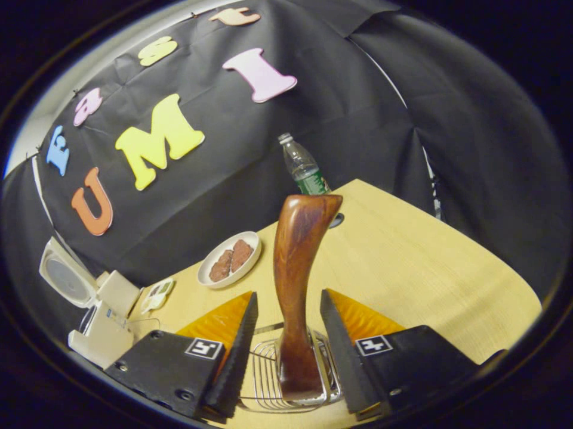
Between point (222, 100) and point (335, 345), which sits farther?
point (222, 100)

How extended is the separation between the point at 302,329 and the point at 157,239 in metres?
0.734

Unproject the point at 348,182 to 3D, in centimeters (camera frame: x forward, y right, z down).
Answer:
(64.5, 21.7, -13.0)

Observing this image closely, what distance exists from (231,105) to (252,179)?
0.297 m

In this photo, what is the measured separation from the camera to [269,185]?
0.624m

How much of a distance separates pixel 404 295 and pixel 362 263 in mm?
93

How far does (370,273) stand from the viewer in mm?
233

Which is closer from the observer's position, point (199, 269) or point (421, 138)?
point (199, 269)

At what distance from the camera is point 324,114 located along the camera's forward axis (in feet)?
1.807

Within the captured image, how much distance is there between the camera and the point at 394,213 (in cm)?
31.9

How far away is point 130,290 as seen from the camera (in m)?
0.530

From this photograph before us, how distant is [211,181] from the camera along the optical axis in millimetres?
597

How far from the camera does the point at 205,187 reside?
60.1 cm

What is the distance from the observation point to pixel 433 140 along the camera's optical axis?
524 millimetres

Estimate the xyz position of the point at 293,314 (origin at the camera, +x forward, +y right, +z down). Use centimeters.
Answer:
(10.7, 0.5, 7.2)

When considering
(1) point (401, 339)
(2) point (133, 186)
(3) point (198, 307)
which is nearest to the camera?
(1) point (401, 339)

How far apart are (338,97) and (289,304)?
2.278 ft

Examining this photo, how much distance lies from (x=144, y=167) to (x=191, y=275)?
0.474 meters

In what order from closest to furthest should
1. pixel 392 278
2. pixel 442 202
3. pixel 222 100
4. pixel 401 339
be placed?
1. pixel 401 339
2. pixel 392 278
3. pixel 222 100
4. pixel 442 202

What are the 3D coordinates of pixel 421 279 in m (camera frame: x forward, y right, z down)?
(0.176, 0.161, 0.087)

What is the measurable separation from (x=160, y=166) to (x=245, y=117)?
1.152 ft

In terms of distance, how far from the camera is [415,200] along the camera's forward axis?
717 millimetres

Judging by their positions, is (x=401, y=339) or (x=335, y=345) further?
(x=335, y=345)
